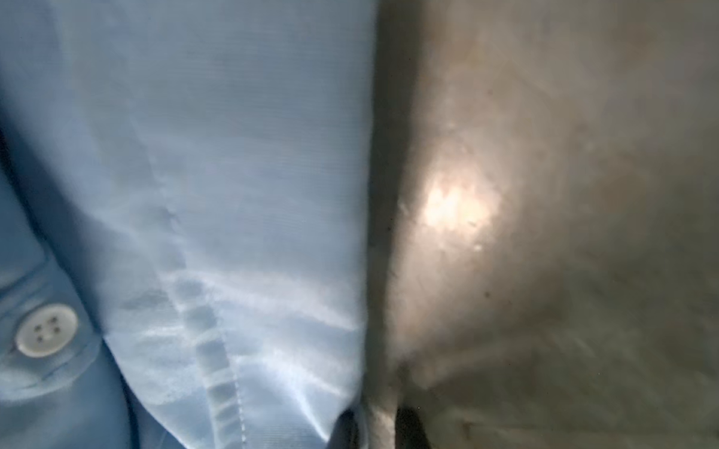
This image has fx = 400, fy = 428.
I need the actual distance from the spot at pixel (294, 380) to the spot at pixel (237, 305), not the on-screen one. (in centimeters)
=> 2
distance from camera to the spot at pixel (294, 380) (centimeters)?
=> 9
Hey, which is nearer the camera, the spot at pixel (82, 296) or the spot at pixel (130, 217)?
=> spot at pixel (130, 217)
